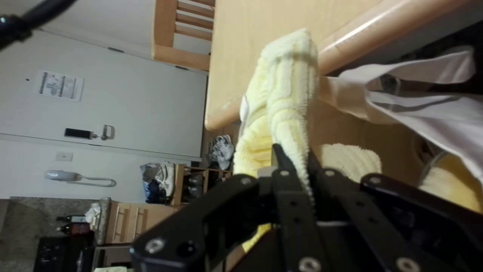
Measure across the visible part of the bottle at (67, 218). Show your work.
Real size ~ 20.8 cm
Endpoints: (56, 218), (85, 218)
Size in pixels = 85 - 56 = 29 px
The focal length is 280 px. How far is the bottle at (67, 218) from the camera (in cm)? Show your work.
Depth = focal length * real size / size in pixels = 280 * 20.8 / 29 = 200.8 cm
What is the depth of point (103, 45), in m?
2.563
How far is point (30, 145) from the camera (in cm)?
210.5
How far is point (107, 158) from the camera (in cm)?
232.2
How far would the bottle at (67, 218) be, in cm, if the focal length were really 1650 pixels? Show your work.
Depth = focal length * real size / size in pixels = 1650 * 20.8 / 29 = 1183.4 cm
